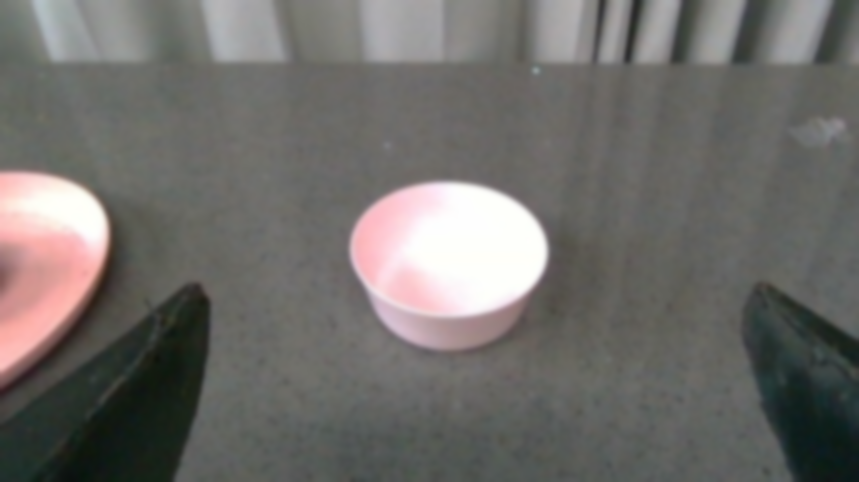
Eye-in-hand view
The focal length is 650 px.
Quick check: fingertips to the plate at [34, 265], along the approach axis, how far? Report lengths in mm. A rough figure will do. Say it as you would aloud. Two hundred sixty-six millimetres.
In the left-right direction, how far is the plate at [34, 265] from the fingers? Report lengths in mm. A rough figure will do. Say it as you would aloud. Left by two hundred seventy-five millimetres.
